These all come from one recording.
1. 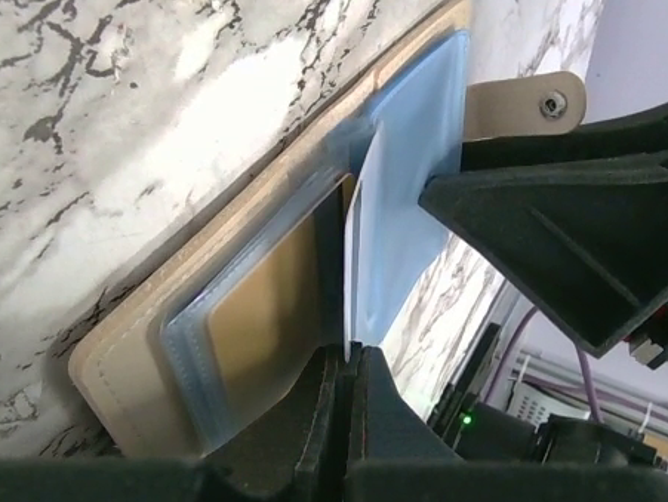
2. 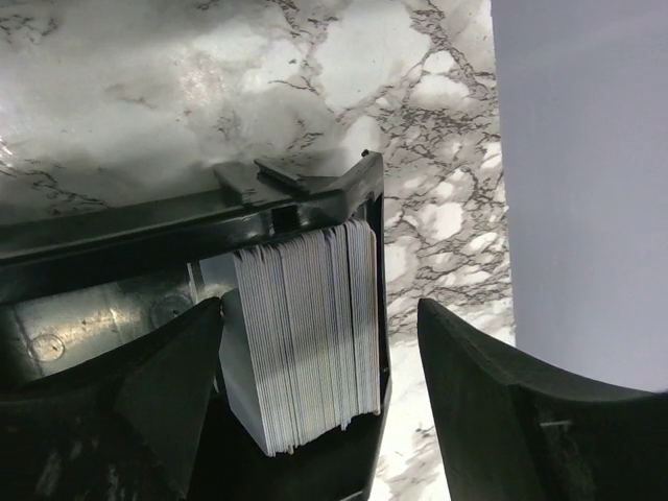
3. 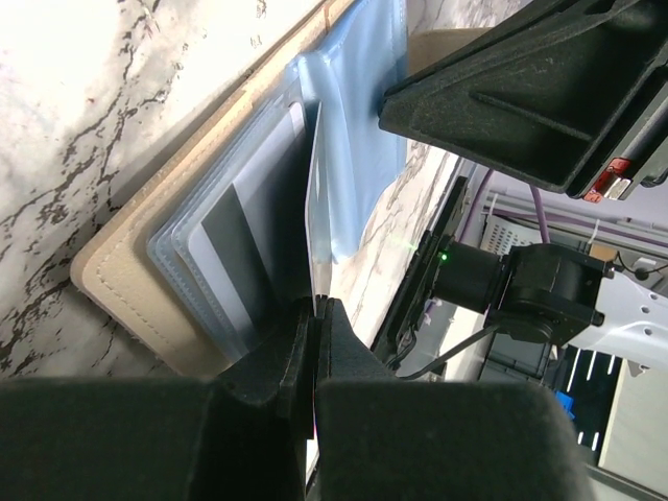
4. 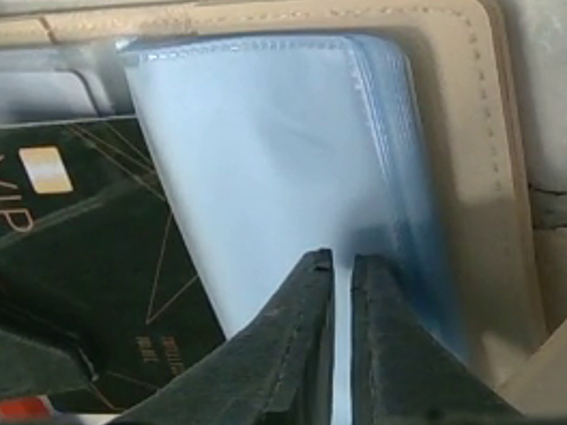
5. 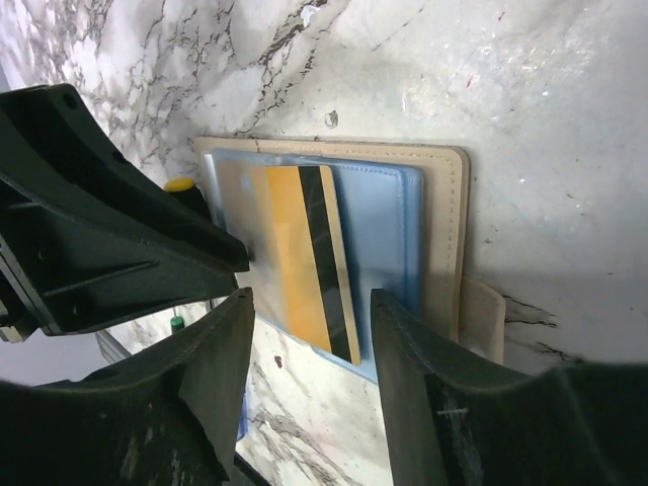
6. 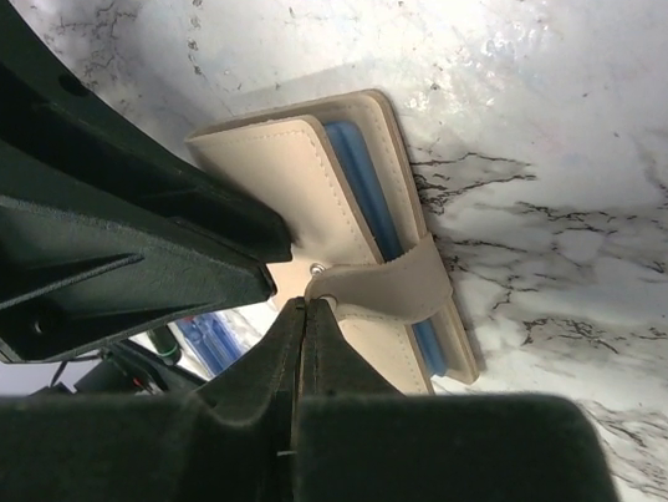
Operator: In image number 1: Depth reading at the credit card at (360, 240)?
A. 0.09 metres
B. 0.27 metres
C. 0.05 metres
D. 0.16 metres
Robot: D.
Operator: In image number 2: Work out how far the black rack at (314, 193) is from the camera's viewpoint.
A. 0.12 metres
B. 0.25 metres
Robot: A.
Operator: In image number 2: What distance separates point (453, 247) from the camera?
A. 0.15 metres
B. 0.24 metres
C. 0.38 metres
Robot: B.
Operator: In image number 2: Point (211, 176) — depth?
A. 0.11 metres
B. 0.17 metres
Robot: B.
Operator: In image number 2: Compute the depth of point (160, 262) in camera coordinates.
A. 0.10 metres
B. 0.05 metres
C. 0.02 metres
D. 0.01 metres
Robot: A.
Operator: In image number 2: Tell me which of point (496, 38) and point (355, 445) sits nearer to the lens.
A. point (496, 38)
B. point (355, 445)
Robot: B.
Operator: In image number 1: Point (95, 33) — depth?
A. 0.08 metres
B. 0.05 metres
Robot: A.
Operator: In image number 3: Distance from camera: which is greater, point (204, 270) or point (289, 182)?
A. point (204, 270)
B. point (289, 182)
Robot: B.
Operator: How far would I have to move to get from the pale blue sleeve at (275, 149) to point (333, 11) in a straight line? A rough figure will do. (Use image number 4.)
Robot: 0.03 metres
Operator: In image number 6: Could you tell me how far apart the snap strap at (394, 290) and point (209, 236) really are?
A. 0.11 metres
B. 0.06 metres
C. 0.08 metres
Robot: B.
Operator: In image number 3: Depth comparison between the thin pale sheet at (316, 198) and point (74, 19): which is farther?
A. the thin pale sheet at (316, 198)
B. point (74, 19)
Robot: A.
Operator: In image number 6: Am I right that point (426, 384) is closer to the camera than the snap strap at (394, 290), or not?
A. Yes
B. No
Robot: B.
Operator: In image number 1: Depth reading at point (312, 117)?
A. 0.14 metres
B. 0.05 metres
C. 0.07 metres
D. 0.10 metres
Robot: A.
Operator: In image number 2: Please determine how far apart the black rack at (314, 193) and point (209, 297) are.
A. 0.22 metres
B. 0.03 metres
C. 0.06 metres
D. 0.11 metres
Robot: C.
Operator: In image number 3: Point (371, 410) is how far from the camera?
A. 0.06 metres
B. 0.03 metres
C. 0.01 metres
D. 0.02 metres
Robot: B.
